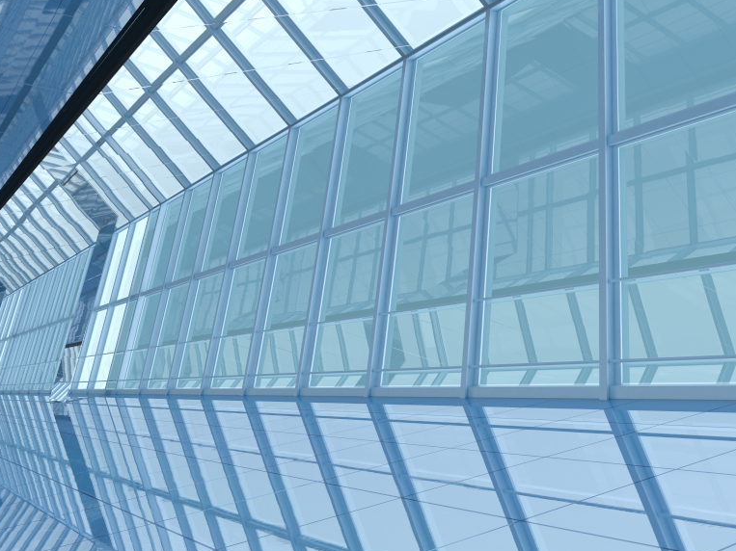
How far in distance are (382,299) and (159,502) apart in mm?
5694

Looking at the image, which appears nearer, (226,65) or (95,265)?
(226,65)

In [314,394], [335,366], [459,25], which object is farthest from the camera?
[335,366]

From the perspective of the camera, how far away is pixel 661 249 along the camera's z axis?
2067 inches

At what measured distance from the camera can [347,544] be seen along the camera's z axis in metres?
3.96

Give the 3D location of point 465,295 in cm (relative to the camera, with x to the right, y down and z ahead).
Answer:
(498, 91, 4355)

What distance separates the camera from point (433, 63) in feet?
153

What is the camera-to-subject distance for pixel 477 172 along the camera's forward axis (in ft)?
31.4

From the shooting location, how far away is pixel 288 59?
9.64 m

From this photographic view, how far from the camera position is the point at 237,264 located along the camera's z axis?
16015 mm

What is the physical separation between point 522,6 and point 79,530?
5077 cm

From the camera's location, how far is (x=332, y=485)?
17.6 ft

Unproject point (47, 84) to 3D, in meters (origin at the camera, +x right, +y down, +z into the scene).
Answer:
(-3.32, -1.93, 8.34)

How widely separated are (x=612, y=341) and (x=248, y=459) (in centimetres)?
319

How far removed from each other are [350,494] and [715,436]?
82.8 inches

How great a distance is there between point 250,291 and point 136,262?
13.0m

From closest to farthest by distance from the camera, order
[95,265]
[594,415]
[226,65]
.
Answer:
[594,415], [226,65], [95,265]

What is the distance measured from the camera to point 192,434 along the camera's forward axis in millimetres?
9352

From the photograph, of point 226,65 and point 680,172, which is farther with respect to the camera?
point 680,172

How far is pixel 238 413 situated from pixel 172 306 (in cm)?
2596

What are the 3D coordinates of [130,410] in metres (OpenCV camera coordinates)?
(-3.82, 2.07, 14.44)

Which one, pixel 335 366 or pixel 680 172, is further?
pixel 680 172

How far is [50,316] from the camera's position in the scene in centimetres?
3195
